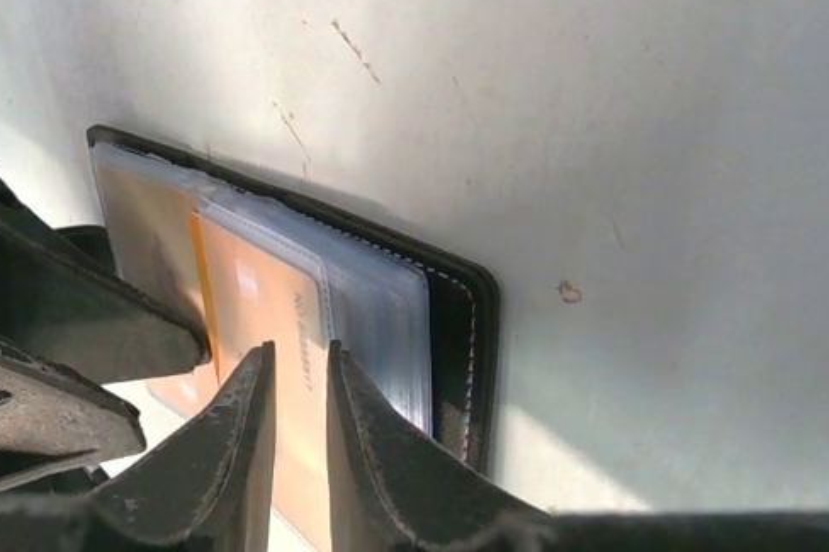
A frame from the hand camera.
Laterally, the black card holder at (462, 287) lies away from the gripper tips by 2.9 cm right.
